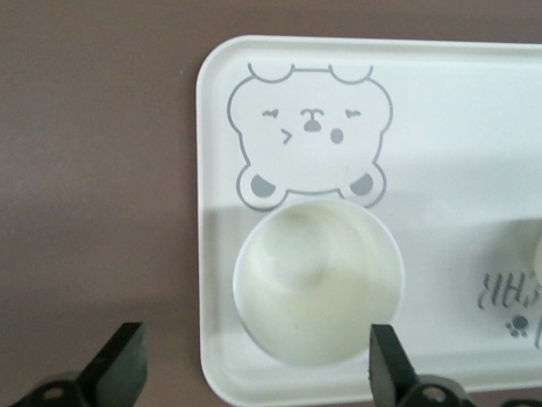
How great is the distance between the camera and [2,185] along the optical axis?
0.865 feet

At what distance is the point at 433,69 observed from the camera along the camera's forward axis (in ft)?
0.92

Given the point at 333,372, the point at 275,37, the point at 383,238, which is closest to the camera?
the point at 383,238

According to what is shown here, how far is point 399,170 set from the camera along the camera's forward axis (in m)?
0.28

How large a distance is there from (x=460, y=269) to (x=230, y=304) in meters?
0.15

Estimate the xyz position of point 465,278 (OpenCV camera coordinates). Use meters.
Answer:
(0.127, 0.049, 0.291)

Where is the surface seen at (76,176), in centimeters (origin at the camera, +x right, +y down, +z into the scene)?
(-11.4, -1.6, 26.7)

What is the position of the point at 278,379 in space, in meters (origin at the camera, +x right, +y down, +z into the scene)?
(0.005, 0.107, 0.278)

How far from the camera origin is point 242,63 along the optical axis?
26.8 cm

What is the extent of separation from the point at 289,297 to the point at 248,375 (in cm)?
5.3

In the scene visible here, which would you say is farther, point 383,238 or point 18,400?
point 18,400

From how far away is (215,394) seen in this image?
28.2cm

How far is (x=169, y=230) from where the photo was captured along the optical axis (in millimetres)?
274

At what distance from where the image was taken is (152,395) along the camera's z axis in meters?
0.28

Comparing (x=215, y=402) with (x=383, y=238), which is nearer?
(x=383, y=238)

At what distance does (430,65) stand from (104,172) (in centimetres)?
21.2

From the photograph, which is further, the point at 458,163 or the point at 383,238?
the point at 458,163

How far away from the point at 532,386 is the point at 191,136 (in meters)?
0.28

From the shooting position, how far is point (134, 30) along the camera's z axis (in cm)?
26.5

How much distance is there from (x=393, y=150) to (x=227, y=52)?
0.388 ft

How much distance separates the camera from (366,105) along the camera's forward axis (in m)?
0.28

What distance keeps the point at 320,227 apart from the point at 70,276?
0.15 m

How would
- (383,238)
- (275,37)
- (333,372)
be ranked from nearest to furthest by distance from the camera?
1. (383,238)
2. (275,37)
3. (333,372)
